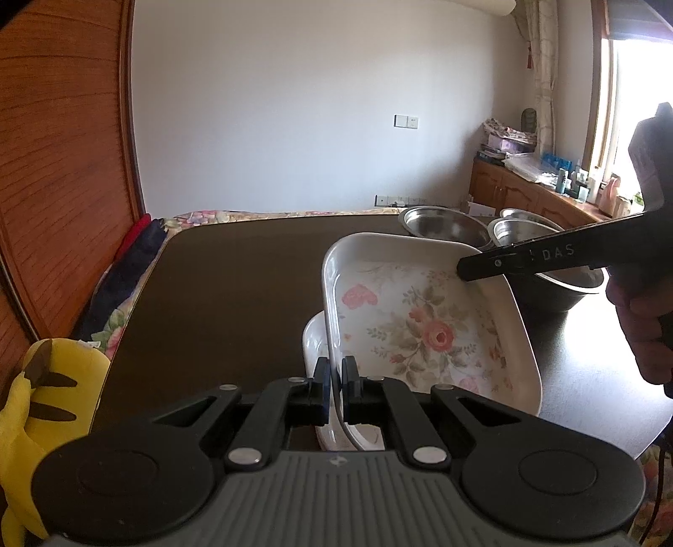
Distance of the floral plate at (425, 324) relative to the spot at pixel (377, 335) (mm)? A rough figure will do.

34mm

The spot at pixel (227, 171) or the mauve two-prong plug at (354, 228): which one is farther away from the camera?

not found

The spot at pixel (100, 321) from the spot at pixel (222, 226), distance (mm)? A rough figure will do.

463mm

